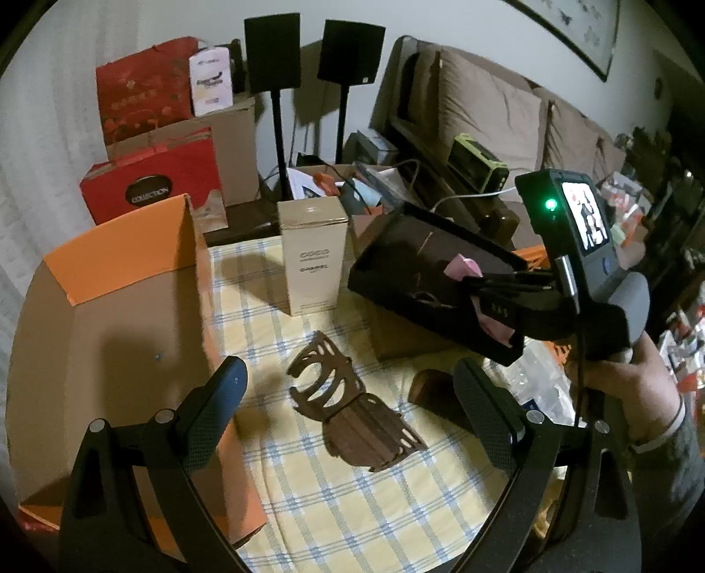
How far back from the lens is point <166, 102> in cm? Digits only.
38.6
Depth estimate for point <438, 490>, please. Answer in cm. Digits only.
17.1
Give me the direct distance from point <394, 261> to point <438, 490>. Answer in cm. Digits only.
22.6
